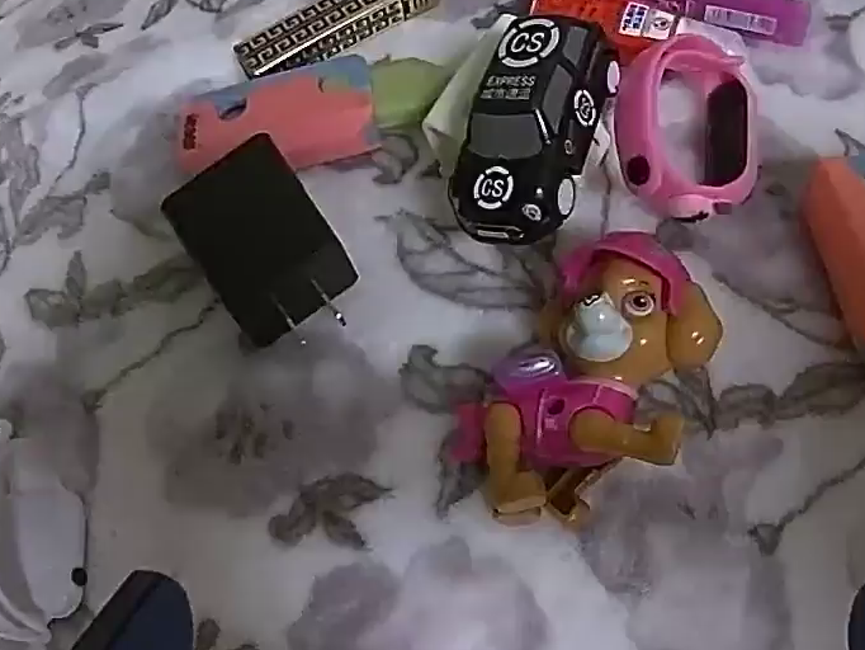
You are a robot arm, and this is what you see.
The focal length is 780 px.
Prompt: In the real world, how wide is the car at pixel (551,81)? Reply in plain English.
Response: The estimated width of the car at pixel (551,81) is 34 millimeters.

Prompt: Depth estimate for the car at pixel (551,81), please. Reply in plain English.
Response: Seen from the camera, the car at pixel (551,81) lies at a depth of 197 millimeters.

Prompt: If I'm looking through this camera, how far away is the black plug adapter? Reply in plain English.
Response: The depth of the black plug adapter is 213 millimeters.

